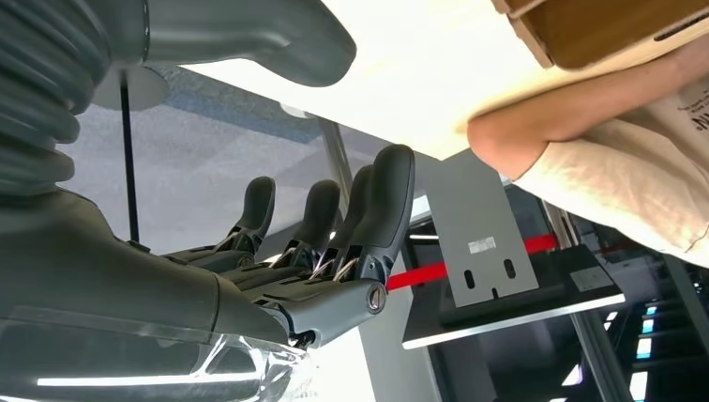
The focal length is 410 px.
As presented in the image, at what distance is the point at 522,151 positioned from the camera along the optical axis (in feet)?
1.548

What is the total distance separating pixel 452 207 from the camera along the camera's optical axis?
106.7 cm

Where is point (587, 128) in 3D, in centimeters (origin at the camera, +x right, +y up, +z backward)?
(27.8, 8.7, -48.4)

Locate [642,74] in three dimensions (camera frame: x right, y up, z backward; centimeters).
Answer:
(33.6, 14.7, -47.3)

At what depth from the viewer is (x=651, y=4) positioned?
0.456 ft

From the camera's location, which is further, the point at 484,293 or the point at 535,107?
the point at 484,293

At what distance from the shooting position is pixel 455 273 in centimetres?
102.2

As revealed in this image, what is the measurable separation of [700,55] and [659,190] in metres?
0.187

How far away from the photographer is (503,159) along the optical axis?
1.590 feet

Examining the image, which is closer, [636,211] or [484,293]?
[636,211]

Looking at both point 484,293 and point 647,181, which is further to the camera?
point 484,293

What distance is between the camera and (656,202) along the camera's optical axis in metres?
0.429

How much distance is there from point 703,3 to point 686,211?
37.7 centimetres

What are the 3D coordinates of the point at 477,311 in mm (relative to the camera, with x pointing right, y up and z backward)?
(295, -264, -974)

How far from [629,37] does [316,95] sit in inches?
10.47

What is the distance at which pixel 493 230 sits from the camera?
1009mm

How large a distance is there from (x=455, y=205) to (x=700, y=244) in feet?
2.127

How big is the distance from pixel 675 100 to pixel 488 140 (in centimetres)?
24.5

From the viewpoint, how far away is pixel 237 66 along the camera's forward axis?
0.307 metres

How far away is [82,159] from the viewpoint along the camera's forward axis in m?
1.699
